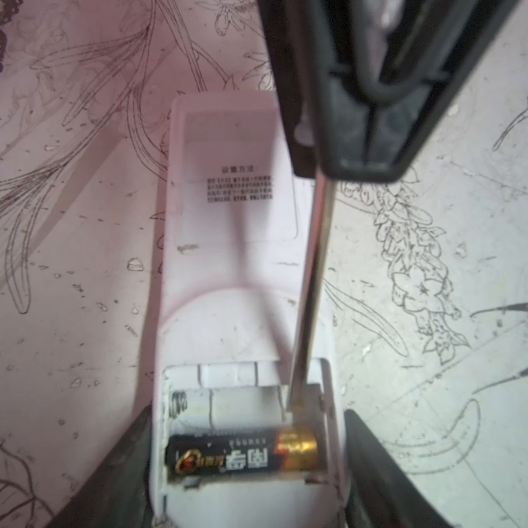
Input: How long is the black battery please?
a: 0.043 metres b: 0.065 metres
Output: a
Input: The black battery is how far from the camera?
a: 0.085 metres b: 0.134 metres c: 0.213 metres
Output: a
